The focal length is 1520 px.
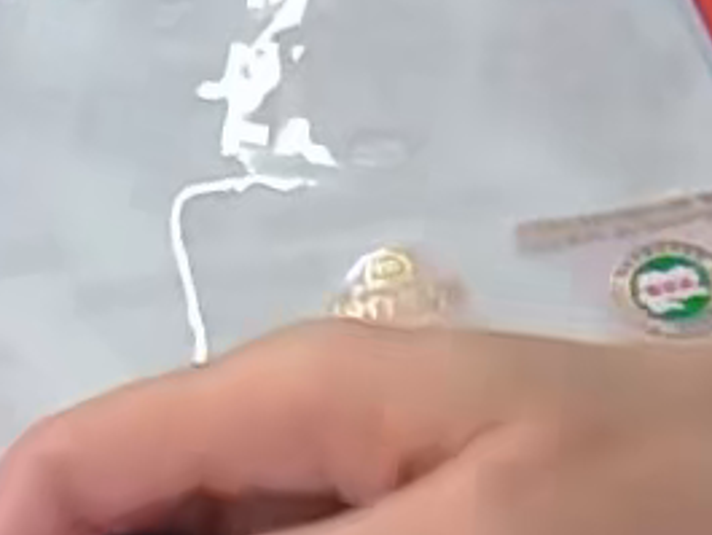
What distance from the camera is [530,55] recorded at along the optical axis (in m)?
0.530

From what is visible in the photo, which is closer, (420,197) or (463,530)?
(463,530)

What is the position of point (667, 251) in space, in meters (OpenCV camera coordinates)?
(0.092, -0.005, 0.461)

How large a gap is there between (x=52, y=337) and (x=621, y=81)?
209mm

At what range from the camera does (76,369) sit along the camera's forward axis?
1.457 feet

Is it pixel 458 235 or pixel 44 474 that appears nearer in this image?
pixel 44 474

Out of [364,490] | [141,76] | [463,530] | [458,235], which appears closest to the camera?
[463,530]

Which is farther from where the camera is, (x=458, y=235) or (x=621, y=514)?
(x=458, y=235)

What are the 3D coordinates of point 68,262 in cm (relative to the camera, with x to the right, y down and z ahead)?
(-9.0, -0.2, 47.1)

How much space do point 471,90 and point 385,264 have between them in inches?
3.47

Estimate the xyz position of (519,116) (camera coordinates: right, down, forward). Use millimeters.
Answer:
(54, -50, 505)

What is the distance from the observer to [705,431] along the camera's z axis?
22.6 centimetres

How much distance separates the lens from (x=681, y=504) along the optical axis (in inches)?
8.51

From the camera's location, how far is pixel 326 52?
1.729ft

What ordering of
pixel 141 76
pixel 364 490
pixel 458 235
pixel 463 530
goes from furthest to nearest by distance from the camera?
pixel 141 76, pixel 458 235, pixel 364 490, pixel 463 530

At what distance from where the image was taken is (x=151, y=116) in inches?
20.40

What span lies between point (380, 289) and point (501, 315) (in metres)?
0.036

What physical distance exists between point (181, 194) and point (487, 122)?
0.104 metres

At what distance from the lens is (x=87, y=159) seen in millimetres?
503

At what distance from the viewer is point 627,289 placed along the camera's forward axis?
45.7 centimetres

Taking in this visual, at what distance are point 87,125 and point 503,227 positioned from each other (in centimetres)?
14.8

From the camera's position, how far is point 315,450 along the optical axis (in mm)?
231

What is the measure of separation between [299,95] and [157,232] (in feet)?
0.250
